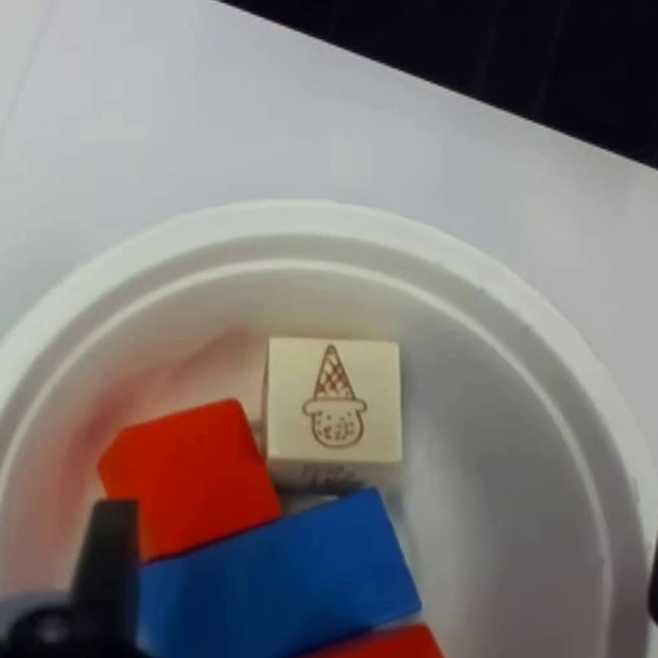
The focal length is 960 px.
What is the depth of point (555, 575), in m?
0.229
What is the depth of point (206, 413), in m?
0.220
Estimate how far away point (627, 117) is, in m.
1.182
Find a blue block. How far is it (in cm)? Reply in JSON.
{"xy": [284, 585], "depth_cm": 21.1}
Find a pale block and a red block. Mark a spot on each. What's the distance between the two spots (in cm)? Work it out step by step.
Pale block: at (336, 412), depth: about 22.2 cm
Red block: at (193, 476), depth: about 21.6 cm
Gap across the image: about 3.6 cm
Depth gap = 22.2 - 21.6 = 0.6 cm
Total distance = sqrt(gap across the image^2 + depth gap^2) = sqrt(3.6^2 + 0.6^2) = 3.6 cm
